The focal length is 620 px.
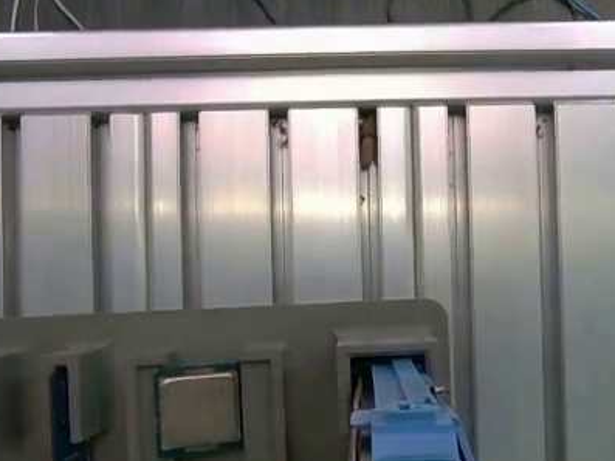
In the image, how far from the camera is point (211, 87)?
286 mm

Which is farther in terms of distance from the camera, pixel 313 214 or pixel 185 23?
pixel 185 23

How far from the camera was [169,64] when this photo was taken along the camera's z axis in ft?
0.948

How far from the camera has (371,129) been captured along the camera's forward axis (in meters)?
0.280

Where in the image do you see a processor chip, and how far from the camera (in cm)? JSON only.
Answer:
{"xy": [200, 409], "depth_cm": 25.5}

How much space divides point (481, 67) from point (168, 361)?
191mm

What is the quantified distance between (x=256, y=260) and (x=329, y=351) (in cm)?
5.2

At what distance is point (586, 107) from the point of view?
0.884 ft

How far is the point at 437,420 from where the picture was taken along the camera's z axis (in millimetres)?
126

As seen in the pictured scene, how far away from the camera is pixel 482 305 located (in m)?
0.266

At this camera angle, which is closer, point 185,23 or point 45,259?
point 45,259

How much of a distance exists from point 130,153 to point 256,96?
0.202 feet

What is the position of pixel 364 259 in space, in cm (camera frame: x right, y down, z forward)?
(2.6, 1.3, 27.6)

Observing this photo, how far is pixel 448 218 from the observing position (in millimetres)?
271

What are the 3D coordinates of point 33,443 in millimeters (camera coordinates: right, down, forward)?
(-117, 91, 269)

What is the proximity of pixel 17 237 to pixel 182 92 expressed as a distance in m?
0.099

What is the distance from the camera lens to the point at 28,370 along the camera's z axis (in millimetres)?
271

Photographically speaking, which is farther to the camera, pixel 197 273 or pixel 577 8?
pixel 577 8
